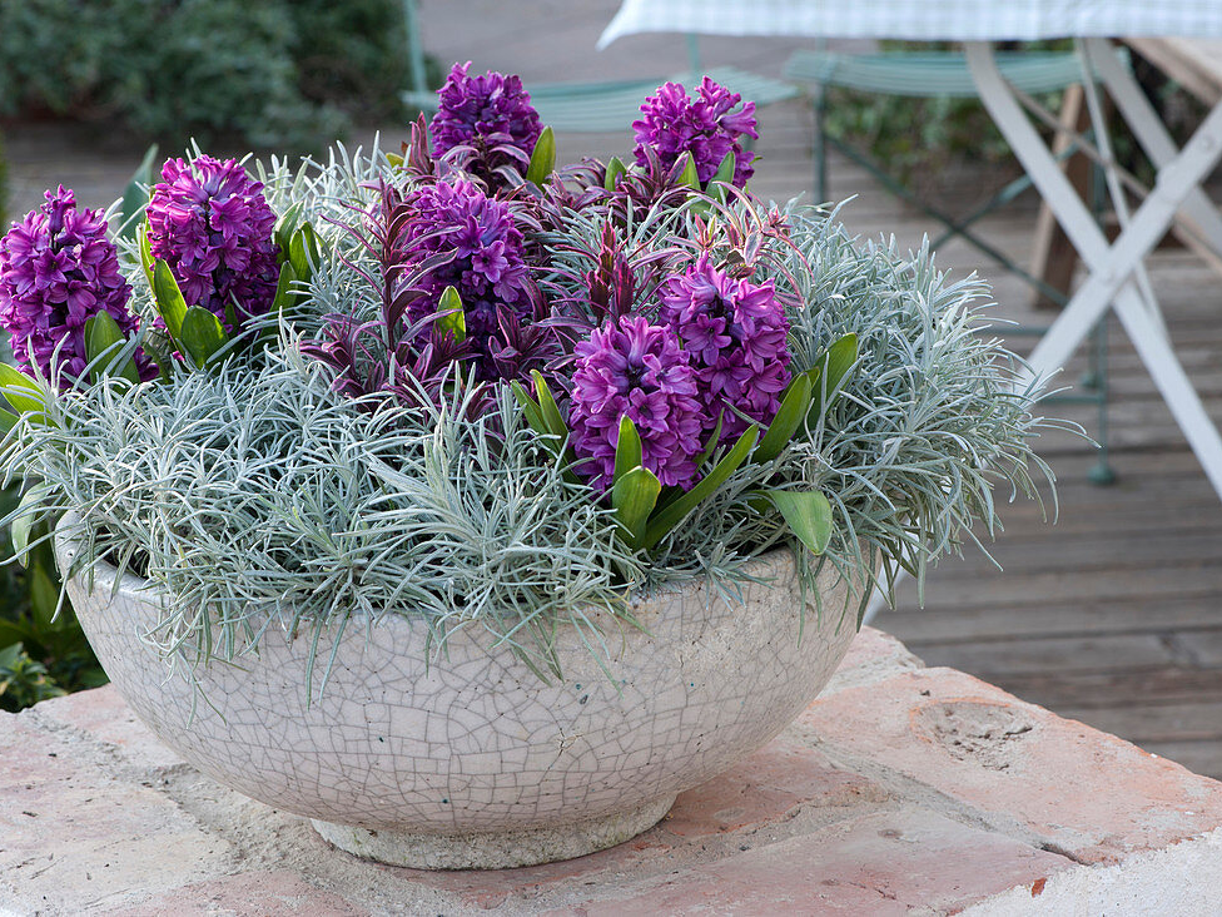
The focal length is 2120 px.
I need the actual distance from the ceramic bowl planter @ (487,719) to point (112,533), not the on-screen one. approx. 20.6 centimeters
Measure how far the purple hyacinth flower @ (470,262) and the hyacinth flower spike @ (61,291) are from each other. approx. 20.5 centimeters
I want to know how far the purple hyacinth flower @ (470,262) is from the camera. approx. 103.4 centimeters
What's the depth to the white planter foot? approx. 112.3 centimeters
Point (505,709) to the white planter foot @ (496,839), how far? approx. 16.7 centimeters
